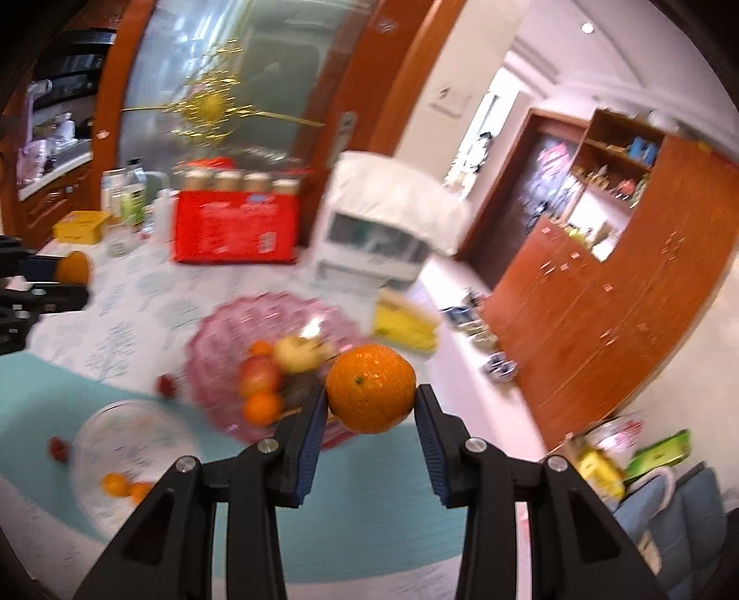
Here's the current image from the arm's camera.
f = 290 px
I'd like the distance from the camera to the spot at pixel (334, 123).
Roughly 0.555 m.
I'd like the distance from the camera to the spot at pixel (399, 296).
Roughly 0.544 m.
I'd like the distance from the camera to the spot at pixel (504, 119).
Roughly 2.391 m.
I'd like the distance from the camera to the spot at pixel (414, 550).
Roughly 0.271 m.
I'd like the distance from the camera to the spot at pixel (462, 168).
Roughly 2.923 m.
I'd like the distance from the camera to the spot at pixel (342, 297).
Roughly 0.626 m.
